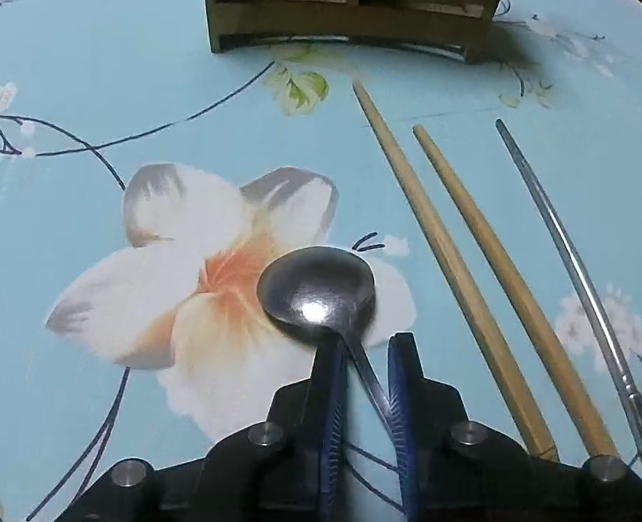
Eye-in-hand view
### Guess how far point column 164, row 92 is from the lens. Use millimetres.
About 187 millimetres

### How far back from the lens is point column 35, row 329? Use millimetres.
About 128 millimetres

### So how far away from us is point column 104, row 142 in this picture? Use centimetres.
About 17 centimetres

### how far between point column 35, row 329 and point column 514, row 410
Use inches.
About 6 inches

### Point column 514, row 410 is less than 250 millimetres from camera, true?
Yes

